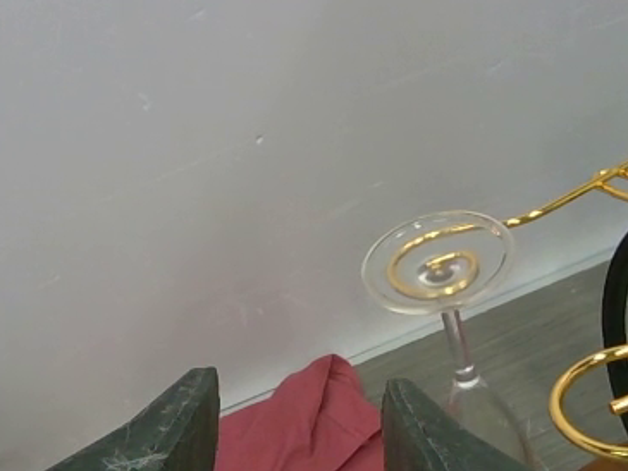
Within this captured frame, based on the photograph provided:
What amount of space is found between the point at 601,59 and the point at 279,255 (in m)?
0.312

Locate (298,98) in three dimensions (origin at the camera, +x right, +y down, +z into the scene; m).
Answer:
(-0.012, -0.102, 0.524)

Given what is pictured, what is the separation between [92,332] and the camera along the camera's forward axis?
0.570 metres

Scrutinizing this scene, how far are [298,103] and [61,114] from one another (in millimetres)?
172

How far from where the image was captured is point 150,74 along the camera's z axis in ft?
1.596

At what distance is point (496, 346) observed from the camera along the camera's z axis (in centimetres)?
59.9

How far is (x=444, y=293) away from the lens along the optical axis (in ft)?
0.983

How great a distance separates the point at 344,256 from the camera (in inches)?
23.72

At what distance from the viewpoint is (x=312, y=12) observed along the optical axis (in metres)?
0.496

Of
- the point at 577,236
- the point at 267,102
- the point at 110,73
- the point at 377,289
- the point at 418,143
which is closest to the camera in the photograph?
the point at 377,289

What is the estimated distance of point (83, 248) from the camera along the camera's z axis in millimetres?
533

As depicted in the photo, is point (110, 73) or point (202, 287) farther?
point (202, 287)

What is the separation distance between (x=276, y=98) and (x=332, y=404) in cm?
25.6

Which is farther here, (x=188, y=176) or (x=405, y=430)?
(x=188, y=176)

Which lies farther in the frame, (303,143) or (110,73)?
(303,143)

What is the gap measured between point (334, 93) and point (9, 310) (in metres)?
0.312

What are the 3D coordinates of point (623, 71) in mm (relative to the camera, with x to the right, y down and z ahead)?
(261, -138, 585)

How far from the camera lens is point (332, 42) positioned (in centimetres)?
51.0

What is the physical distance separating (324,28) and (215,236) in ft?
0.598

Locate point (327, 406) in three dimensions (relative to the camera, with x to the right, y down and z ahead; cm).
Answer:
(1.2, 14.7, 57.1)

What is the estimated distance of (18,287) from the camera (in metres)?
0.534

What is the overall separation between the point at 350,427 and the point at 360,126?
0.243 meters

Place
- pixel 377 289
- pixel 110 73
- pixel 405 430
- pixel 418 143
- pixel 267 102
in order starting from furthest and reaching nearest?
pixel 418 143, pixel 267 102, pixel 110 73, pixel 377 289, pixel 405 430
